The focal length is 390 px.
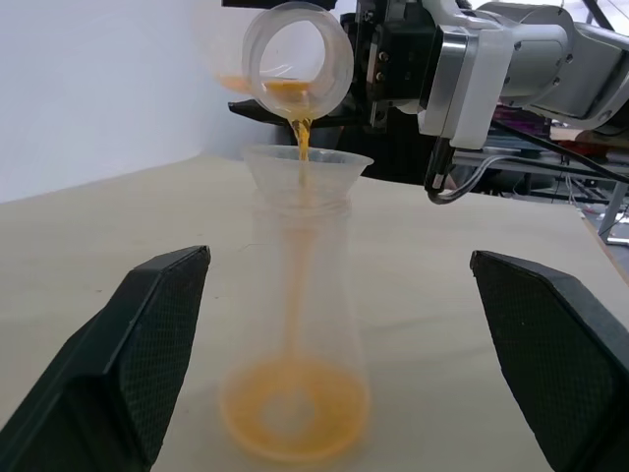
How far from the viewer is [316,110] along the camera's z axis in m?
0.20

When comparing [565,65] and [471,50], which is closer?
[471,50]

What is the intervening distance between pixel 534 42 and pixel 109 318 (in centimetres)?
26.1

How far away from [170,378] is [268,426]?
0.17m

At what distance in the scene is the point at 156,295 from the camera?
69 millimetres

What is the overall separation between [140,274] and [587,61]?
0.940 ft

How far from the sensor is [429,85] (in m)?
0.19

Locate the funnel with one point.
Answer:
(310, 168)

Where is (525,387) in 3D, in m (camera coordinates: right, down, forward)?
(0.043, 0.030, 0.077)

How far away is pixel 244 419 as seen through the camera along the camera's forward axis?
225 mm

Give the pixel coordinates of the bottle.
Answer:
[300,324]

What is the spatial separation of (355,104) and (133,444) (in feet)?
0.65

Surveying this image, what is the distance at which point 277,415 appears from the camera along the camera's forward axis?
0.753 ft

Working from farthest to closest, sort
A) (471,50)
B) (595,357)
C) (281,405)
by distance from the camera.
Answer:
(281,405) → (471,50) → (595,357)

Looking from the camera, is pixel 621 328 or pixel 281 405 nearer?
pixel 621 328

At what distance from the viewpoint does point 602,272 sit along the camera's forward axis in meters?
0.47

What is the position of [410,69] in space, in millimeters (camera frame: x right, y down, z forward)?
(49, -86, 197)

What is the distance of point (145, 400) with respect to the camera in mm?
65

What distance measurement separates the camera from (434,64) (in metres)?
0.18
